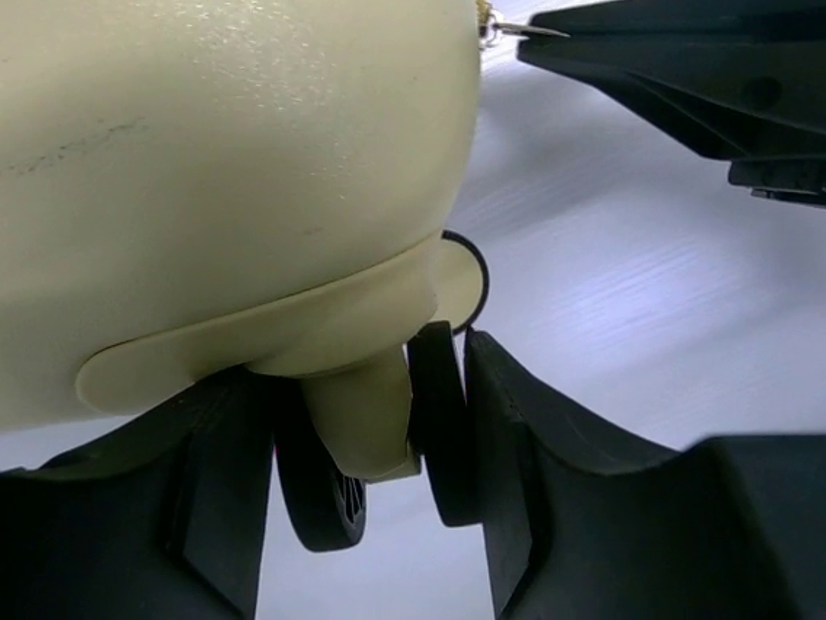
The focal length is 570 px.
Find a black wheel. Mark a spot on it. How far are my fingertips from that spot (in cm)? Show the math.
Where the fingertips would meet: pixel (375, 342), depth ≈ 14.9 cm
Black wheel: pixel (326, 502), depth ≈ 12.7 cm
Forward = object depth - fingertip depth = 12.7 - 14.9 = -2.2 cm
Right of the fingertips ≈ -1.0 cm
Down from the fingertips ≈ 3.3 cm
Straight-line distance = sqrt(forward^2 + right^2 + down^2) = sqrt((-2.2)^2 + (-1.0)^2 + 3.3^2) = 4.1 cm
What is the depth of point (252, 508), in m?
0.108
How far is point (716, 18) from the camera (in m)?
0.138
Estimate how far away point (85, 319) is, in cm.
10.0
